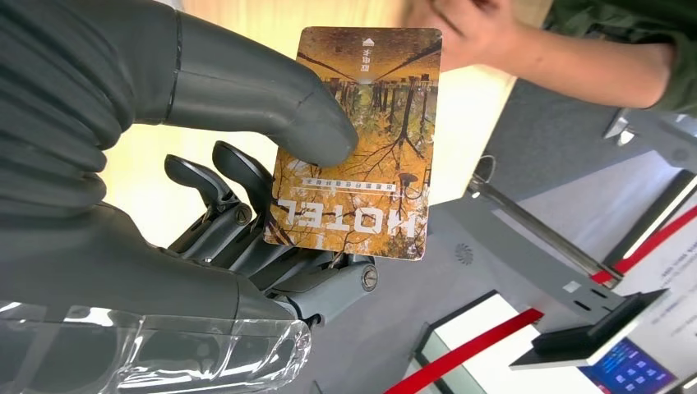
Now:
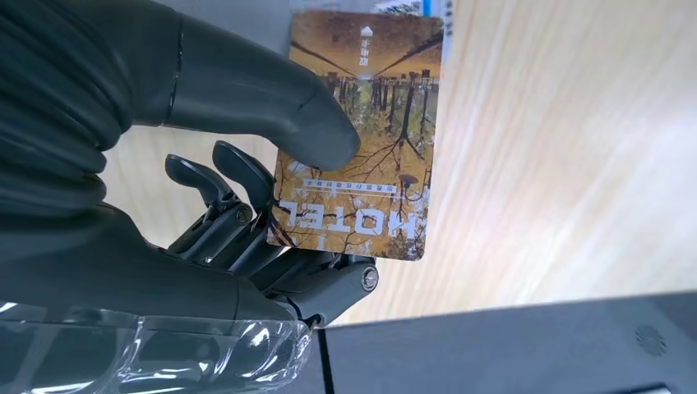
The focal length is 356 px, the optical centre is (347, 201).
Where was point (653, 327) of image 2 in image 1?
[464, 245]
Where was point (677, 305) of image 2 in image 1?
[476, 226]
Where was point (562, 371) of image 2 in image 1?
[426, 300]
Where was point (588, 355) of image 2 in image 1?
[441, 282]
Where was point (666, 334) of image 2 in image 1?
[471, 248]
